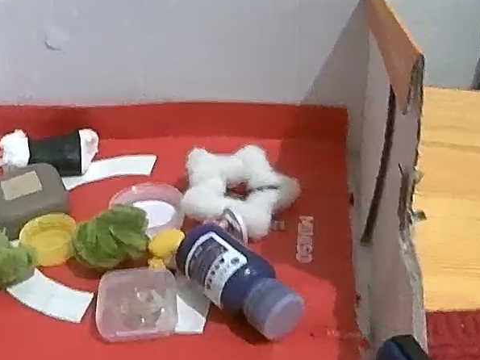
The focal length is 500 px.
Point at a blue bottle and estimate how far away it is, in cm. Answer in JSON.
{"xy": [235, 279], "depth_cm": 19.1}
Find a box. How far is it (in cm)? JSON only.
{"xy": [302, 68], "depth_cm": 28.3}
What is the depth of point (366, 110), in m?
0.269
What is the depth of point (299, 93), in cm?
29.2
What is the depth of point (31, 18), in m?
0.306
